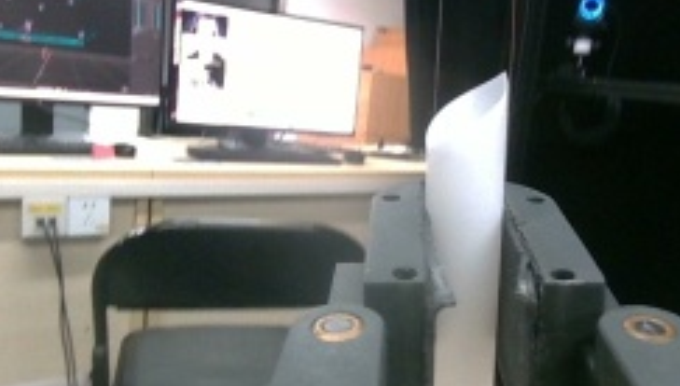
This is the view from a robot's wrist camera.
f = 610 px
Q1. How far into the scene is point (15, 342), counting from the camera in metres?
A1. I'd estimate 1.36 metres.

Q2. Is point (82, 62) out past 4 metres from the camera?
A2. no

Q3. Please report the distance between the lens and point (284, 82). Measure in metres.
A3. Estimated at 1.86 metres.

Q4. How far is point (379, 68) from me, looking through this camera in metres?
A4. It's roughly 4.76 metres from the lens.

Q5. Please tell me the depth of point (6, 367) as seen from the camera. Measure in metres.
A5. Estimated at 1.37 metres.

